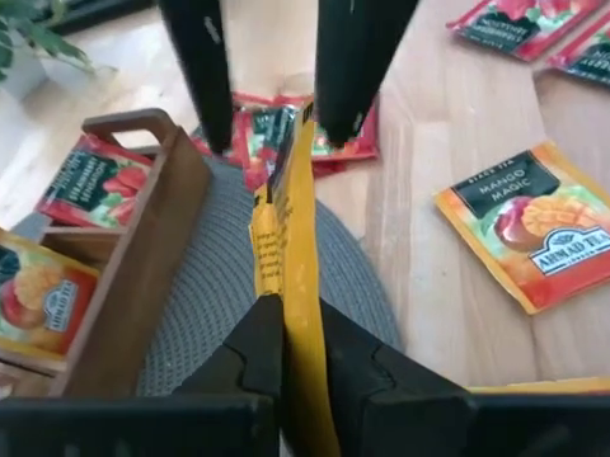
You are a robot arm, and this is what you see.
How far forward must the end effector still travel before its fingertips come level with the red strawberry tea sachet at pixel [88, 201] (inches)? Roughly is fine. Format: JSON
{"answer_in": 6}
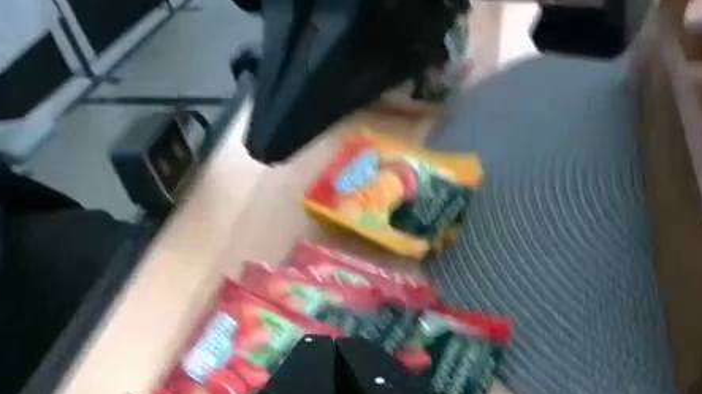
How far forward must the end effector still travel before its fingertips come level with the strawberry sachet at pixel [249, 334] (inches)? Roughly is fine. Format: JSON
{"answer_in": 5}
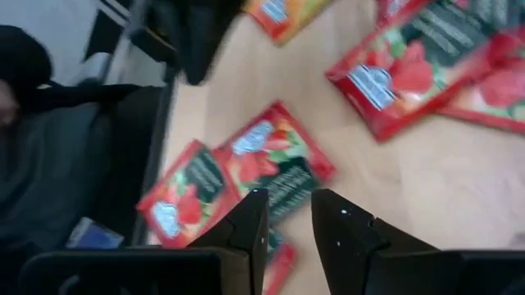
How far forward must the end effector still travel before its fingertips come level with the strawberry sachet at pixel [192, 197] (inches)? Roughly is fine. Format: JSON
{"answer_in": 3}
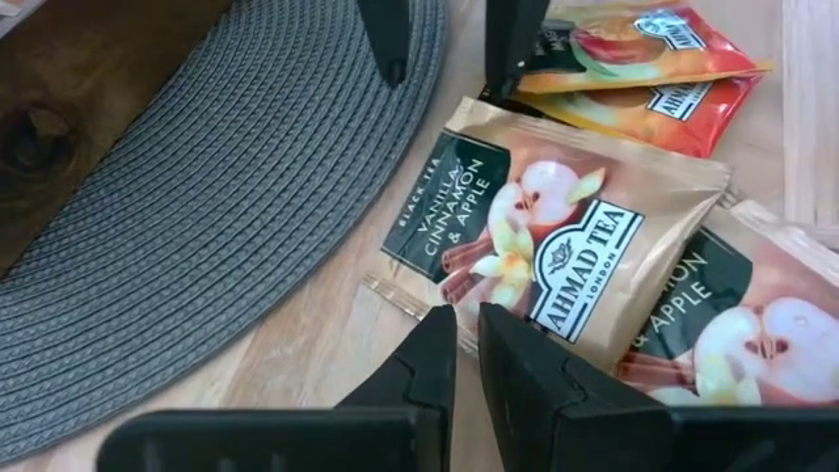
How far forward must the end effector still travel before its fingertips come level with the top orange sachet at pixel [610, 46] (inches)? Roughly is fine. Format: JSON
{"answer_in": 2}
